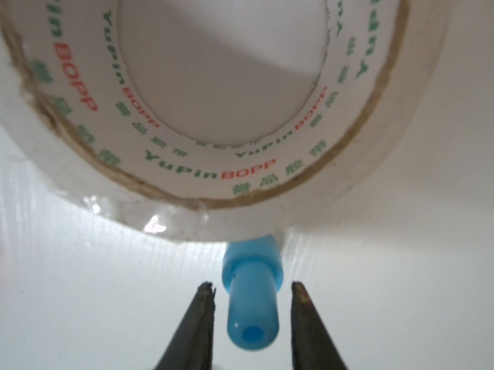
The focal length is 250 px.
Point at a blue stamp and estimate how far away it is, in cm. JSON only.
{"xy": [250, 302], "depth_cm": 8.1}
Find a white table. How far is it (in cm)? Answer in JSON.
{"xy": [469, 249], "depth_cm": 12.4}
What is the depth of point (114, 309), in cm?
12.2
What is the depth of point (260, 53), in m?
0.091
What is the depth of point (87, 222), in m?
0.108
